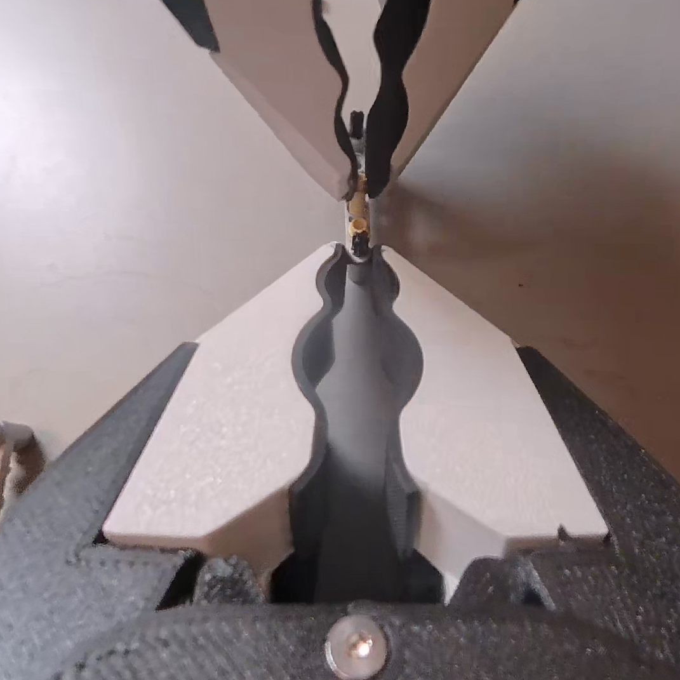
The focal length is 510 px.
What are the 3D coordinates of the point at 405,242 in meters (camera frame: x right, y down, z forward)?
(0.022, -0.033, 0.164)

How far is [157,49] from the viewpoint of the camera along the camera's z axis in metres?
0.18

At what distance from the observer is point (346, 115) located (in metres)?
0.17

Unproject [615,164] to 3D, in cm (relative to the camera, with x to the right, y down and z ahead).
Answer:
(10.0, -6.5, 17.5)

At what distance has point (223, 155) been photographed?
6.64 inches

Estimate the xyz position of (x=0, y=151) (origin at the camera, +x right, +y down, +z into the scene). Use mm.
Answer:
(-108, -62, 165)

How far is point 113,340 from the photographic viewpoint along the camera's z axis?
152 millimetres

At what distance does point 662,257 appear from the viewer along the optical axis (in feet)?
0.55

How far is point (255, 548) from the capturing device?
7.1 cm

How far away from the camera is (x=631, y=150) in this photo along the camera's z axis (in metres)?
0.18

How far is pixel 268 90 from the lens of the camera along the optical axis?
0.324ft

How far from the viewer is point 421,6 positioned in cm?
9.3
